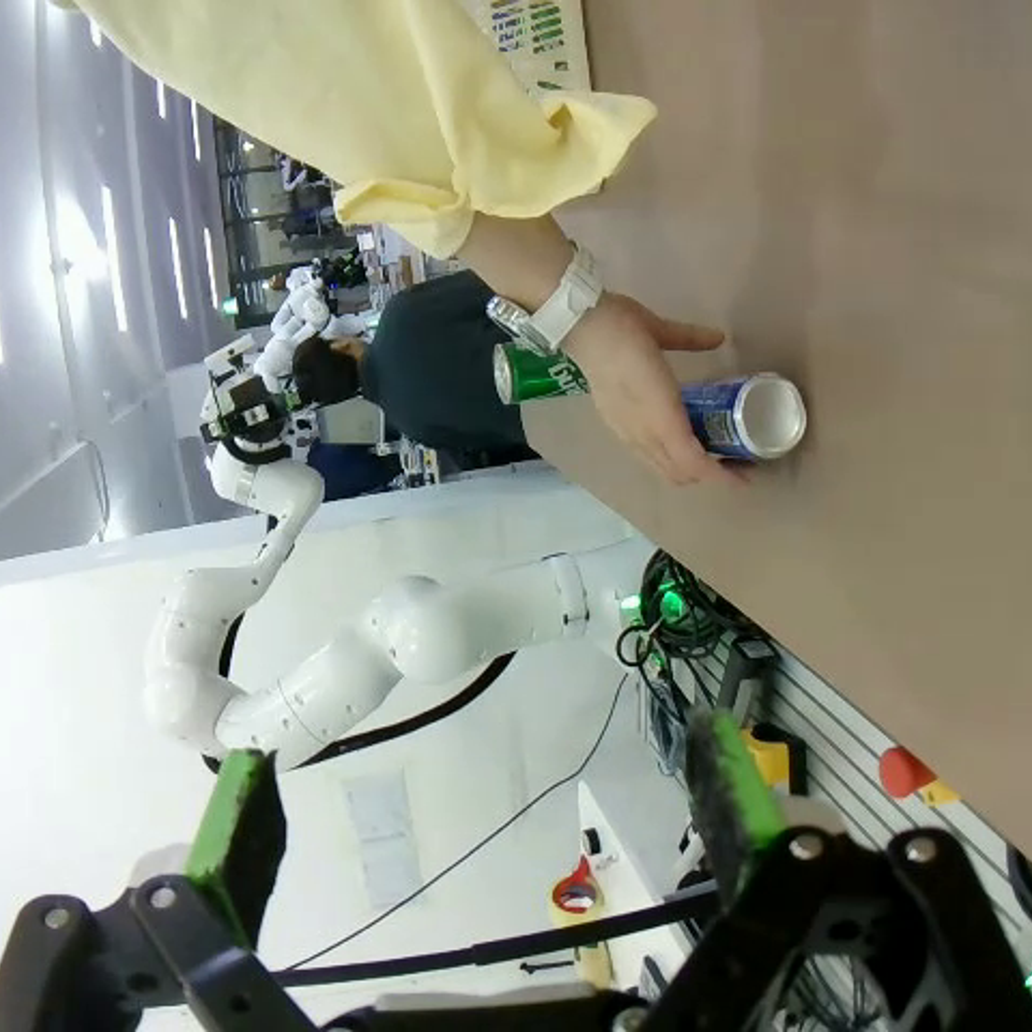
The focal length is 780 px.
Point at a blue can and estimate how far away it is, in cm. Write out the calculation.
Position in the image: (751, 416)
Endpoints: (740, 378), (753, 463)
Size in pixels = sqrt((753 - 740)^2 + (463 - 378)^2) = 86 px
Actual size ≈ 5.3 cm
Distance = focal length * actual size / size in pixels = 780 * 5.3 / 86 = 48.1 cm
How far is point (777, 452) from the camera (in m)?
0.46
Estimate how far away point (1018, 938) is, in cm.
43.4
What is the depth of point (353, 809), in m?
2.19
